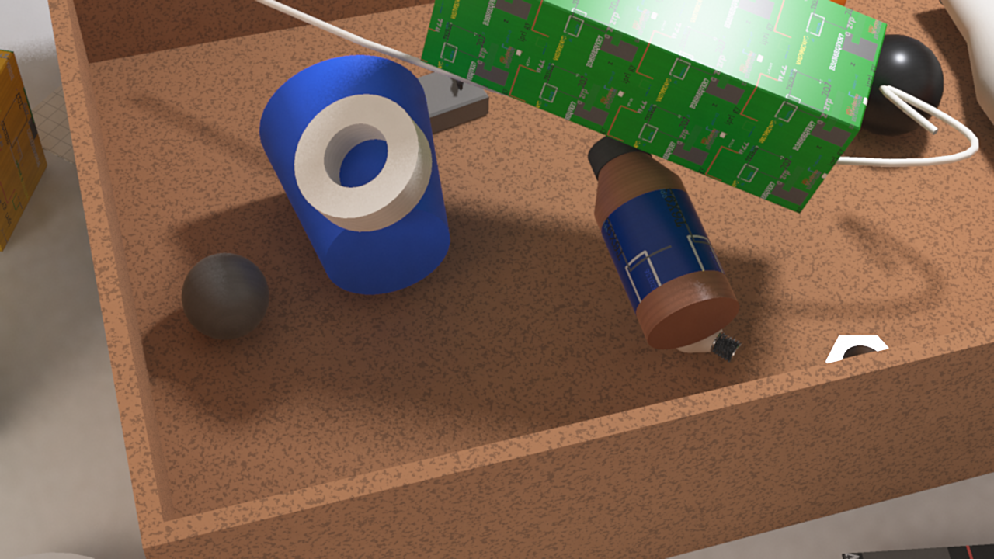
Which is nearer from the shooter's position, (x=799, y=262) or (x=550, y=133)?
(x=799, y=262)

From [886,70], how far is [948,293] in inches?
4.98

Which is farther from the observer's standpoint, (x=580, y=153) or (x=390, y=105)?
(x=580, y=153)

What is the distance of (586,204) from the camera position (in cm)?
81.2

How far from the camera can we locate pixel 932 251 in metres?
0.80

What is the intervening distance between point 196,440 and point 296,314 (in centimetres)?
8.7

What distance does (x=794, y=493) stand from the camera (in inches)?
26.36

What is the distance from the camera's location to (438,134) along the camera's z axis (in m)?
0.84

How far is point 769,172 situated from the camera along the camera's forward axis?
703 millimetres

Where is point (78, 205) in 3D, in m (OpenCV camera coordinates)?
(-0.225, -0.040, 0.804)

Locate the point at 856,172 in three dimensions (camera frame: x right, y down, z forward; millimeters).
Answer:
(201, -59, 833)

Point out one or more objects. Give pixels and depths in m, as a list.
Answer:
- bottle [659, 248]: 0.700 m
- ball [225, 296]: 0.717 m

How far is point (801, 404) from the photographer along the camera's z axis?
0.61 meters

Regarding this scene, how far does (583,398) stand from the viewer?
732 millimetres

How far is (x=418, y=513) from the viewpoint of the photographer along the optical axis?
58.4 cm

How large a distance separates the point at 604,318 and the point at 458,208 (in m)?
0.10

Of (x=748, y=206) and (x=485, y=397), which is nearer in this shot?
(x=485, y=397)

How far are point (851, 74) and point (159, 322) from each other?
0.36 metres
